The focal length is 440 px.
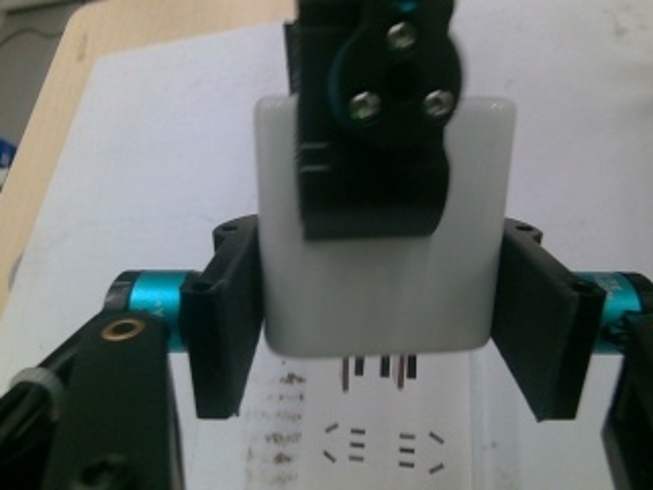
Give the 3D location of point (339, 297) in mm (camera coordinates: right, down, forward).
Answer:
(3, 11, 93)

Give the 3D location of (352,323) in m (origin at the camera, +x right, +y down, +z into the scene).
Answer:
(0.005, 0.017, 0.095)

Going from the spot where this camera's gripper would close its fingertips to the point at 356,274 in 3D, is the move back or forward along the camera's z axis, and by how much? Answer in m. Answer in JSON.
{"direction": "back", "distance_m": 0.022}

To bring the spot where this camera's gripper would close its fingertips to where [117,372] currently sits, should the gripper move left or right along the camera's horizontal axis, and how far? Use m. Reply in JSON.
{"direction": "left", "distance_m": 0.040}

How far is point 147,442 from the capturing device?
49 mm

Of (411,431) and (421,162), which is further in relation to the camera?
(411,431)

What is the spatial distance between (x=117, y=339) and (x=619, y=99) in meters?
0.319

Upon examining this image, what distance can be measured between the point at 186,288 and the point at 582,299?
0.215 ft

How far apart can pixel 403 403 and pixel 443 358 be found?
1.21 inches

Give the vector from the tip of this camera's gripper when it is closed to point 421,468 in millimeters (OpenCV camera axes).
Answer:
(34, 99, 96)

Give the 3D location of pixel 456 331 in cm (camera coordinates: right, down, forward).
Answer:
(2.8, 1.9, 9.6)

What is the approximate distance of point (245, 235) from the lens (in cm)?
9.7

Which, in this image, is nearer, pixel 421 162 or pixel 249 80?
pixel 421 162

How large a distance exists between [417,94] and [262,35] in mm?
375

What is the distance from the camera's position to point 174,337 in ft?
0.265

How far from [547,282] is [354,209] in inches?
1.45

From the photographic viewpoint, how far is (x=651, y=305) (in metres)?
0.078

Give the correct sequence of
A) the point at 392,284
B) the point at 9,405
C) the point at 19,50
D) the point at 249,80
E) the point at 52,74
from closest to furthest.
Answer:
1. the point at 9,405
2. the point at 392,284
3. the point at 249,80
4. the point at 52,74
5. the point at 19,50

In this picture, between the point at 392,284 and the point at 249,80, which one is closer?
the point at 392,284

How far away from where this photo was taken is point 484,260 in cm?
9.2

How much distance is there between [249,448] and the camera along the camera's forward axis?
26.6cm

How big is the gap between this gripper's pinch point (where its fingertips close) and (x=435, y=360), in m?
0.130

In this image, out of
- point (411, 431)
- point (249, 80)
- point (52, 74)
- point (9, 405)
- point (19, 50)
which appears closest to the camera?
point (9, 405)

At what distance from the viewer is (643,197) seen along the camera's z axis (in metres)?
0.250

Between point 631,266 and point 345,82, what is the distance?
239 mm

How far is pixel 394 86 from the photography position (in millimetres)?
69

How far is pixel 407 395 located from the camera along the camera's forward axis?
22.3 cm
